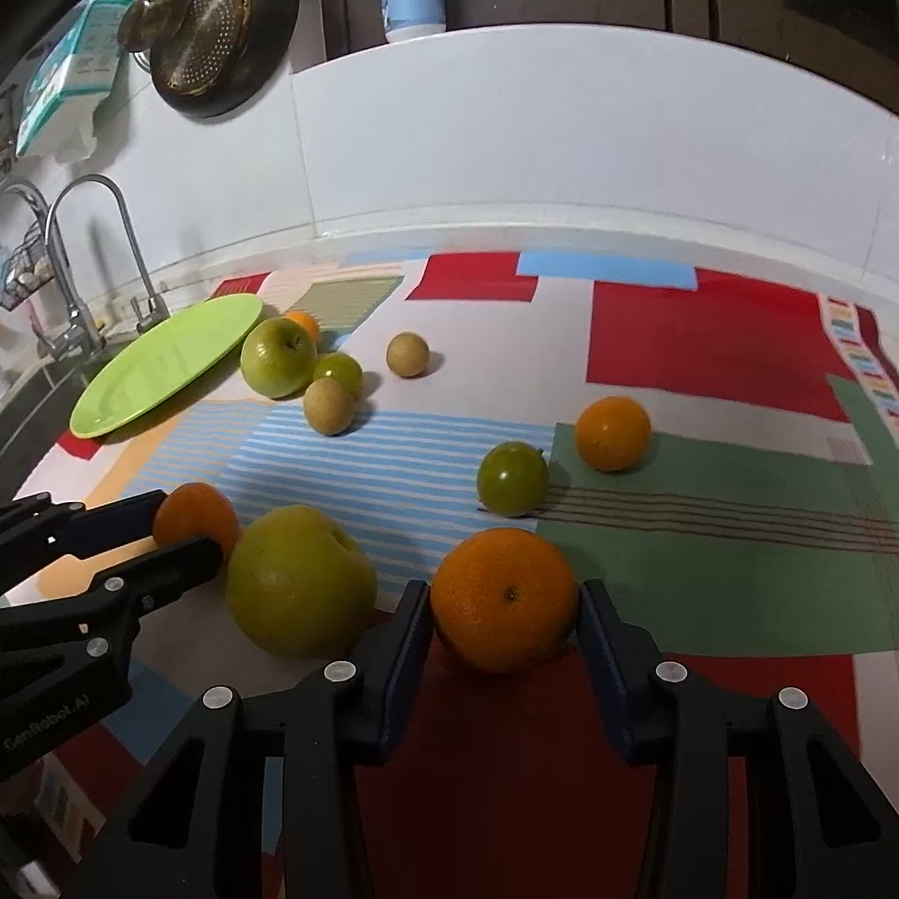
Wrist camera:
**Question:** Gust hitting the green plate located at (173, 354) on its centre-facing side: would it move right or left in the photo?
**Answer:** Left.

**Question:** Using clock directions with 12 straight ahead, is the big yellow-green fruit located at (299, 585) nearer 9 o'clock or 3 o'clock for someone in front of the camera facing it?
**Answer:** 3 o'clock.

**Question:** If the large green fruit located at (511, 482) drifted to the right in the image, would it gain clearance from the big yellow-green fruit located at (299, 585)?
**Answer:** Yes.

